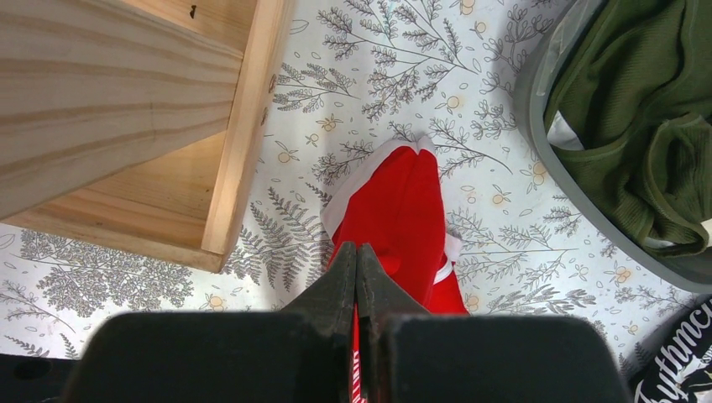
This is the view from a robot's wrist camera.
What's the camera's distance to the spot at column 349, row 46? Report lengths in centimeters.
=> That's 25.8 cm.
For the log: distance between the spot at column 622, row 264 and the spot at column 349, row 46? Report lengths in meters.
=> It comes to 0.312 m.
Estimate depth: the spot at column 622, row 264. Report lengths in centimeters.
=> It's about 33.5 cm away.
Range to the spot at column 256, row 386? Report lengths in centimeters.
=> Maybe 3.0 cm.
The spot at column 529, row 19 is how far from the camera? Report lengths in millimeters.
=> It's roughly 262 mm from the lens.
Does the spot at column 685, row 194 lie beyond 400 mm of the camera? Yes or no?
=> No.
